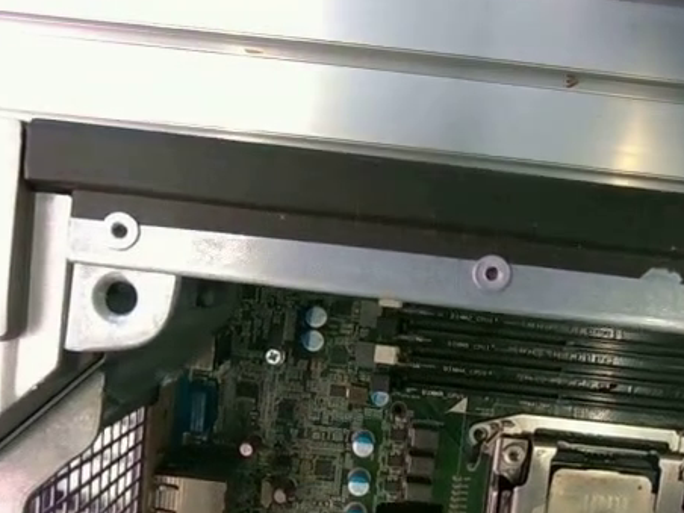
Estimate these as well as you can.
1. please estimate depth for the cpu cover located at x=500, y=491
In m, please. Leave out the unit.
0.221
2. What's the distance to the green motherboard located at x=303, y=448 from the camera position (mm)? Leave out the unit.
228
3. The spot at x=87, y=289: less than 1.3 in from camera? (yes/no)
no
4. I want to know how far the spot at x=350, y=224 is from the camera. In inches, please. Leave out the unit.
3.1
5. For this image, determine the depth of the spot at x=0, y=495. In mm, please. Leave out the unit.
97
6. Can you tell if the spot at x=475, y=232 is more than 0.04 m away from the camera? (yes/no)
yes
